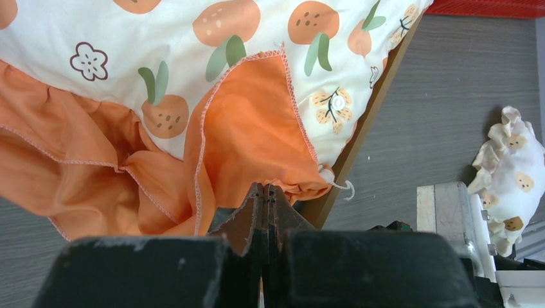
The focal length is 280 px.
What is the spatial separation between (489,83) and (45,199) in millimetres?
732

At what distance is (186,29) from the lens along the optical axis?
0.187 meters

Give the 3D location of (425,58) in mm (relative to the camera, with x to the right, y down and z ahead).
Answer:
(275, -173, 493)

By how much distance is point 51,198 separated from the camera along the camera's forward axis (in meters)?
0.188

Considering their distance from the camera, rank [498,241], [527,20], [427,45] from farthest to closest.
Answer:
1. [527,20]
2. [498,241]
3. [427,45]

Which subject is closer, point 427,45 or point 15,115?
point 15,115

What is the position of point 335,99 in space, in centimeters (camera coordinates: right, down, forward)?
(5.5, -4.8, 24.1)

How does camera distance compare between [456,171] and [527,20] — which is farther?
[527,20]

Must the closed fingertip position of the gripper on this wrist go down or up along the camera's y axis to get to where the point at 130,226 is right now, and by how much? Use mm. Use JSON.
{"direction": "down", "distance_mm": 38}

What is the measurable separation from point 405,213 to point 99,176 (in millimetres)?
450

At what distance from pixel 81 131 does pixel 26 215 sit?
15.4 cm

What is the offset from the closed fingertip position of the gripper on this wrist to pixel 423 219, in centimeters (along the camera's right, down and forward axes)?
(8.1, 1.5, -0.8)

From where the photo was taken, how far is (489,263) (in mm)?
126

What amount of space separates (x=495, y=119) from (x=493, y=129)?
0.153ft

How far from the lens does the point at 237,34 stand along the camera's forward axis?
0.641ft

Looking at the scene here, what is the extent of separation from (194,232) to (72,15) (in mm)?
157

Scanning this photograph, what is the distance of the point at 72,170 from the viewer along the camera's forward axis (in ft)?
0.622

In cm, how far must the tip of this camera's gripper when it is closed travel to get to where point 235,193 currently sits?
4.0

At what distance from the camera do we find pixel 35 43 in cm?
17.4

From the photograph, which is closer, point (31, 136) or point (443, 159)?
point (31, 136)

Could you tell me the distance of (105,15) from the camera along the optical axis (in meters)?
0.174

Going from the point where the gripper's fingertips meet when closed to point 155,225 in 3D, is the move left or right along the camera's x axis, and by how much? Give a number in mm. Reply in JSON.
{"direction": "left", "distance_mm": 86}

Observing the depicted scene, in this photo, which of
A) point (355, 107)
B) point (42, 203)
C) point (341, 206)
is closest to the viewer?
point (42, 203)

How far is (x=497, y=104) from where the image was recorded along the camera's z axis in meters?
0.576

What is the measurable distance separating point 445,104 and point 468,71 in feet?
0.325

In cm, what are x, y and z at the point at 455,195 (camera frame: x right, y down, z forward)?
(9.3, 2.1, 14.0)

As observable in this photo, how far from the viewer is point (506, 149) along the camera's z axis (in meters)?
0.530
